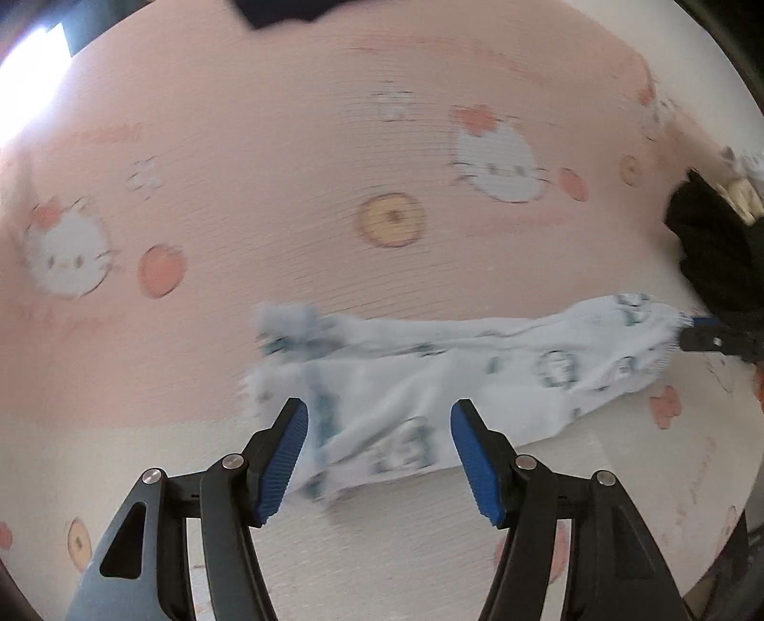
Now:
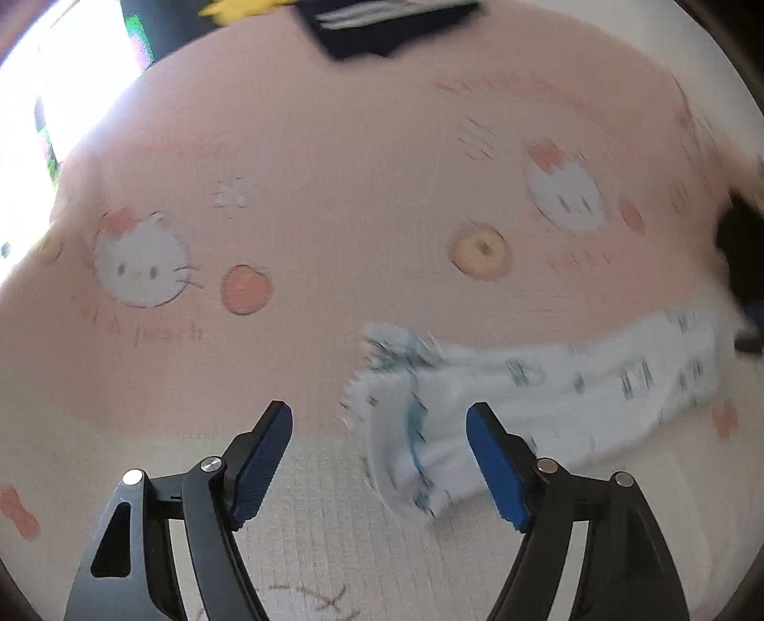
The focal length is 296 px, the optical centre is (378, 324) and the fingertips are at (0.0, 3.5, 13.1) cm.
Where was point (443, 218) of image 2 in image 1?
[350, 186]
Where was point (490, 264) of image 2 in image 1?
[399, 233]
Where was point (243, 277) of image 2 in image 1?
[158, 258]
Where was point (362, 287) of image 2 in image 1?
[266, 260]
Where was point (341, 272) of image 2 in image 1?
[247, 246]
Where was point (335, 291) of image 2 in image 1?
[241, 266]
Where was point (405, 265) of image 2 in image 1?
[308, 236]
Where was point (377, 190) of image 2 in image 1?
[285, 160]
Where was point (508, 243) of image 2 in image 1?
[422, 210]
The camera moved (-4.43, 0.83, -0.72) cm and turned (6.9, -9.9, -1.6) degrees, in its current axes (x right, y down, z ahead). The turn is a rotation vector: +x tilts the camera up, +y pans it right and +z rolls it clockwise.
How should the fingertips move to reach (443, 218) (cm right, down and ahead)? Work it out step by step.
In image 1: (350, 186)
Lens distortion: too large to triangulate
Depth by eye ≈ 29.9 cm
Right of the camera ≈ 7.0 cm
Down from the camera ≈ -11.4 cm
Offset = (right, down, depth) - fingertips = (7.0, -11.4, 29.9) - (0.0, 3.5, 13.1) = (7.0, -14.9, 16.8) cm
Would the fingertips close on that exact spot? no
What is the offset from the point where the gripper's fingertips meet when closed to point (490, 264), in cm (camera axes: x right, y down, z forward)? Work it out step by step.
In image 1: (399, 233)
Lens distortion: too large to triangulate
Depth by eye ≈ 28.7 cm
Right of the camera ≈ 11.6 cm
Down from the camera ≈ -6.2 cm
Offset = (right, down, depth) - fingertips = (11.6, -6.2, 28.7) - (0.0, 3.5, 13.1) = (11.6, -9.7, 15.6) cm
Would the fingertips close on that exact spot? no
